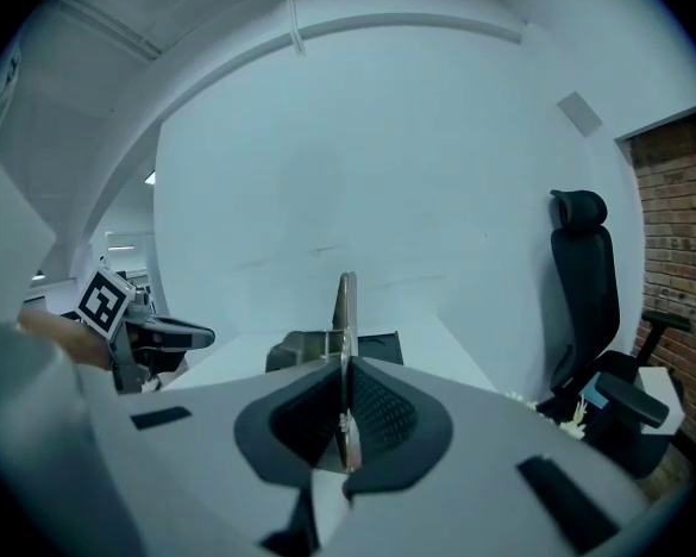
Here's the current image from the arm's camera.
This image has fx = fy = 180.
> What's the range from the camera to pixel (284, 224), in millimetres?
around 620 millimetres
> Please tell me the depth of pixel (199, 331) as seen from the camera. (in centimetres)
around 21.3 centimetres
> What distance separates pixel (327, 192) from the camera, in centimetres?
around 57.9 centimetres
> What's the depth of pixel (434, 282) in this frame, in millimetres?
around 574 millimetres
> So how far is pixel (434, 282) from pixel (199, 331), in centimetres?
around 62.7 centimetres
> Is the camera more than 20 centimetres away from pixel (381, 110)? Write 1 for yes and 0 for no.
1
